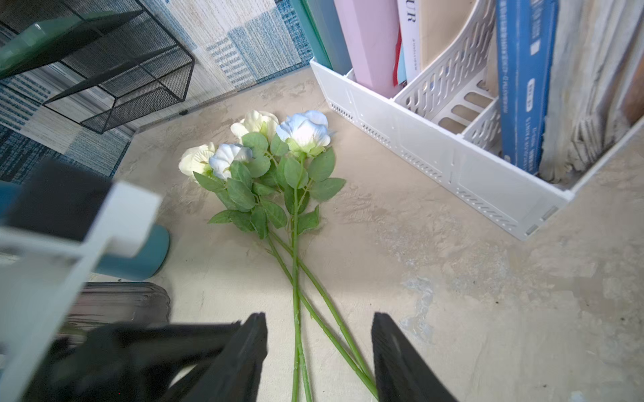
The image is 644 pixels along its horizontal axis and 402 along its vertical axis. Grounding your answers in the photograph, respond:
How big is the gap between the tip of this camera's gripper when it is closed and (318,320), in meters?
0.19

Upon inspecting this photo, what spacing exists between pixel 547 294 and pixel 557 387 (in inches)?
2.60

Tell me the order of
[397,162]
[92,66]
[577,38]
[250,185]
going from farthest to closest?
[92,66] → [250,185] → [397,162] → [577,38]

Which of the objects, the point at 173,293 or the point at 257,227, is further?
the point at 173,293

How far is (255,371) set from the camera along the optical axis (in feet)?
0.28

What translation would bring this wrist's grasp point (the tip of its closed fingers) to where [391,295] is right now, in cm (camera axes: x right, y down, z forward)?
(8.1, 4.9, 15.5)

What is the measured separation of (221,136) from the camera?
52.5cm

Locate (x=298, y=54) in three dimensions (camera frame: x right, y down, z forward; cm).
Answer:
(-4.7, -31.1, 52.1)

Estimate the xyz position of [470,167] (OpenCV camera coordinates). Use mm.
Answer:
(141, -27, 209)

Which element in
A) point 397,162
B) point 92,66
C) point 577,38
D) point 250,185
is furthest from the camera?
point 92,66

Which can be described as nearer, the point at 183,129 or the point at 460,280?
the point at 460,280

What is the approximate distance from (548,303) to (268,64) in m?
0.61

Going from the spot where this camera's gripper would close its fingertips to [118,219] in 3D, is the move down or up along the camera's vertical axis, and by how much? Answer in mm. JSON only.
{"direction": "up", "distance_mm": 41}

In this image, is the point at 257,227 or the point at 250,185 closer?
the point at 257,227

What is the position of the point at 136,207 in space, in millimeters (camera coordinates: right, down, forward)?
(-91, 4, 114)

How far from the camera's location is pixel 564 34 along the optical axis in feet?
0.48

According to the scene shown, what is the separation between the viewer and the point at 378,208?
299 millimetres

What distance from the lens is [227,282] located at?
34.6 cm

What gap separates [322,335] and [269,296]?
0.09m

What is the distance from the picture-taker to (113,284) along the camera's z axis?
324 millimetres

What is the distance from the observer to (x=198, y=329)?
0.12 m

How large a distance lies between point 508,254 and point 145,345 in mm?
294

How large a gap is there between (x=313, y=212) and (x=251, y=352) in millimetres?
253

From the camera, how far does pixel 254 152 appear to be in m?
0.39

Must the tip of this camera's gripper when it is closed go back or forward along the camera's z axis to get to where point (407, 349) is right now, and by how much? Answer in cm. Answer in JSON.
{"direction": "back", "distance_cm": 2.3}

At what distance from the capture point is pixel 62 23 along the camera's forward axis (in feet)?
1.22

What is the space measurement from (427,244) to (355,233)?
0.09m
